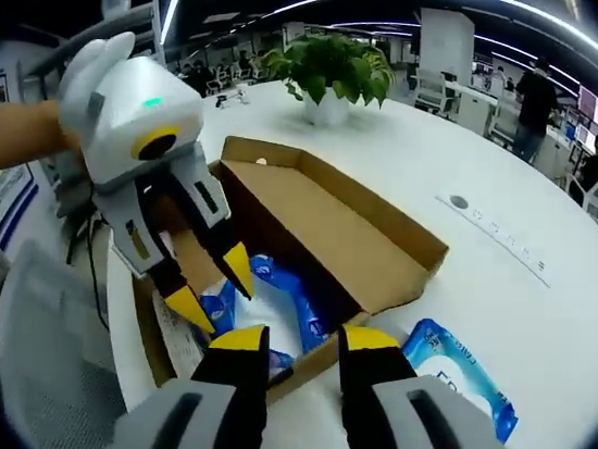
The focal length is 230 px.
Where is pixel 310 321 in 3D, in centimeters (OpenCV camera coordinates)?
(0.9, 7.9, 17.6)

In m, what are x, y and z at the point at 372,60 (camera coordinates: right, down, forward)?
(0.198, -0.448, 0.481)

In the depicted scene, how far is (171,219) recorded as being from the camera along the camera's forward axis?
0.312 metres

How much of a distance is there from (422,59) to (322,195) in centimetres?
564.8

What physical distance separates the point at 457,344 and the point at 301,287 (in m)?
0.158

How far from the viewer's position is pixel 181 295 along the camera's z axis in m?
0.136

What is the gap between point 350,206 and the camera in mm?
331

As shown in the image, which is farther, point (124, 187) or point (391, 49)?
point (391, 49)

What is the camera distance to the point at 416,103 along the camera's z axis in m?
2.644

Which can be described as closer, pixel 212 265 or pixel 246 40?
pixel 212 265

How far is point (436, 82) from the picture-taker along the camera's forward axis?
220.4cm

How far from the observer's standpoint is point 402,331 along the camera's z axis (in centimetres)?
20.5

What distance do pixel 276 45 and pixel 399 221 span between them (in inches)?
267.26

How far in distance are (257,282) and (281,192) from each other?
0.393 feet

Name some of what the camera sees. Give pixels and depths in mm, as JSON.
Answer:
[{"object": "potted green plant", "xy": [328, 73], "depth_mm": 488}]

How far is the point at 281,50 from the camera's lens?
1.707ft

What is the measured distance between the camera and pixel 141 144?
82 mm

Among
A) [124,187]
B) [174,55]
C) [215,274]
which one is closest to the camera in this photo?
[124,187]
